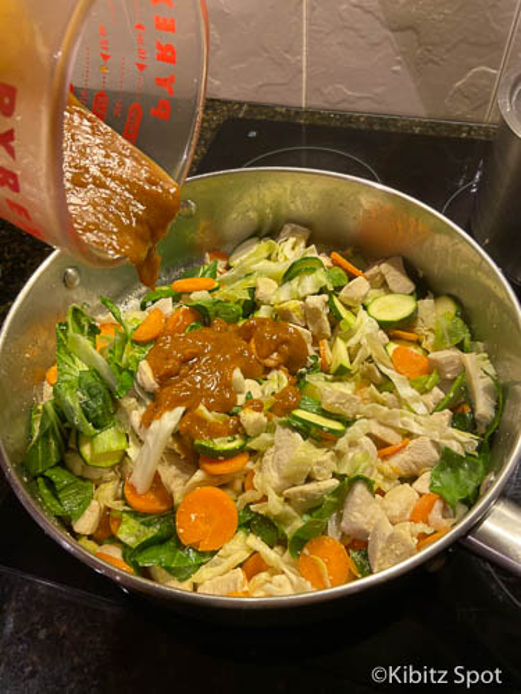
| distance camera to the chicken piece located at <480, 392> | 51.8 centimetres |
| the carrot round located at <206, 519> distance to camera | 48.8 centimetres |
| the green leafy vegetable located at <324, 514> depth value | 48.1 centimetres |
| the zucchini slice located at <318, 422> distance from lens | 50.0 centimetres |
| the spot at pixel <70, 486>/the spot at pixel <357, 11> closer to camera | the spot at pixel <70, 486> |
